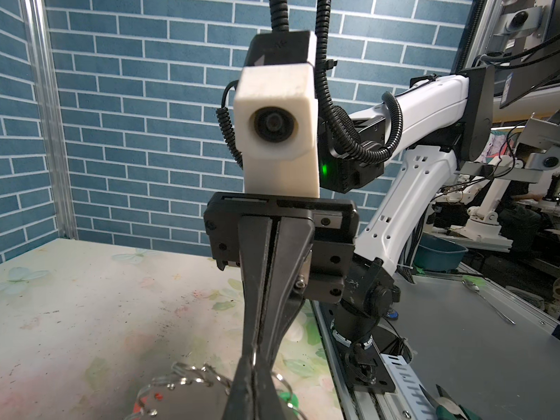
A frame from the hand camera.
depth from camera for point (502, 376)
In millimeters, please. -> 429 mm
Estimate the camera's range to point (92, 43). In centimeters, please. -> 55.9 cm
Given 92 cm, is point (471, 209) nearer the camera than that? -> no
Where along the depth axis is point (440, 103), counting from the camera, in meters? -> 0.330 m
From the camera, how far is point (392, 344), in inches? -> 17.8 in
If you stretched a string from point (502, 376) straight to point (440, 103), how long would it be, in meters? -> 0.433 m
